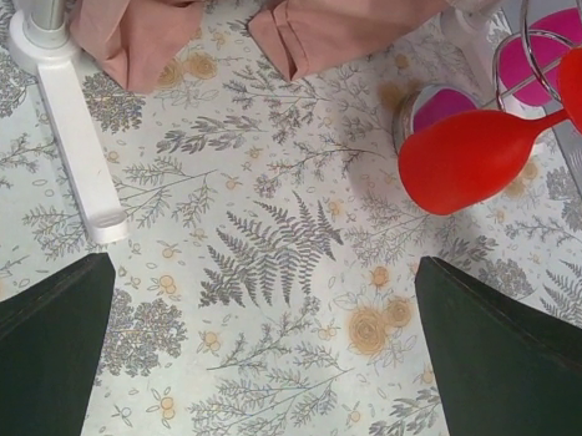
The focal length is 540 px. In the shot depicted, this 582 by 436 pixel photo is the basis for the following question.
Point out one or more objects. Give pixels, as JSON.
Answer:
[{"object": "red wine glass", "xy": [472, 157]}]

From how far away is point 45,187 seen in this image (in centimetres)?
42.5

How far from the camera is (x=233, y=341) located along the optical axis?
0.456 m

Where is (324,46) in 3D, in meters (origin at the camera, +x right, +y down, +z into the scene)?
(0.035, -0.181, 0.562)

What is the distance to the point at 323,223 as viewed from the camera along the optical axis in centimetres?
52.5

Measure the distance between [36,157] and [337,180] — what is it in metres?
0.280

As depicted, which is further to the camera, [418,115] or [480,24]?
[480,24]

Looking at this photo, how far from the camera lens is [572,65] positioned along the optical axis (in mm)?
357

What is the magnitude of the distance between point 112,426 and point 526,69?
517 mm

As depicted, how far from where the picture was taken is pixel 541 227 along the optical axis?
65.2cm

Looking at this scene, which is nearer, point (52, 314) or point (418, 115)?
point (52, 314)

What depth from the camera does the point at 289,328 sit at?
0.481 m

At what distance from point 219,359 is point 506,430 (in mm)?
372

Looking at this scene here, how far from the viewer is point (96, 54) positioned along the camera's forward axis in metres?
0.430

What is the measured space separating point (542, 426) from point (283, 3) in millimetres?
524

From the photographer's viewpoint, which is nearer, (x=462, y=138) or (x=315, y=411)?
(x=462, y=138)

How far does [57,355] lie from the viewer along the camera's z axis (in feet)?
0.366

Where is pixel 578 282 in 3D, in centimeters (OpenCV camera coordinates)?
(34.5, 7.7, 65.2)
